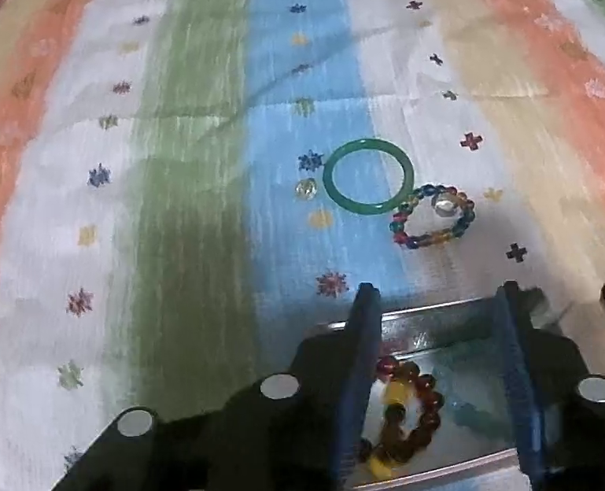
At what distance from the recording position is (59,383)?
0.295 meters

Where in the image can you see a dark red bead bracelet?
(422,410)

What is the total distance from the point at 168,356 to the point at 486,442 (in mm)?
209

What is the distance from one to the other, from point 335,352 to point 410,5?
0.531m

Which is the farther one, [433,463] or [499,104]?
[499,104]

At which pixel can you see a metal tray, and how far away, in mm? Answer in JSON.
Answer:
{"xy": [429, 327], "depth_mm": 281}

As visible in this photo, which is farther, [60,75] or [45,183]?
[60,75]

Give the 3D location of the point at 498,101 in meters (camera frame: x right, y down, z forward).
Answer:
(0.190, -0.142, 0.431)

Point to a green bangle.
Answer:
(367,174)

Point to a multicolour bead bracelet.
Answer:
(433, 217)

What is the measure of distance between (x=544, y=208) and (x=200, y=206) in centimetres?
28.1

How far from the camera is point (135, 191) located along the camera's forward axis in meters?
0.382

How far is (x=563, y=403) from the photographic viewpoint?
7.5 cm

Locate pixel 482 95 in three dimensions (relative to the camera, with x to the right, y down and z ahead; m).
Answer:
(0.174, -0.147, 0.433)

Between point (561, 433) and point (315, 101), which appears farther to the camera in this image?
point (315, 101)

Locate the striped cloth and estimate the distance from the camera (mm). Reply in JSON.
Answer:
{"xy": [36, 213], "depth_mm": 370}

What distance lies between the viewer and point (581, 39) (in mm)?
503

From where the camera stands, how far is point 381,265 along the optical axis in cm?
34.7

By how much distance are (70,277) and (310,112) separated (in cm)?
25.2

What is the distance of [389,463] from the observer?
0.883 feet

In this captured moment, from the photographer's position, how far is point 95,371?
30.0cm

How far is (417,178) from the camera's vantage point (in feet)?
1.267
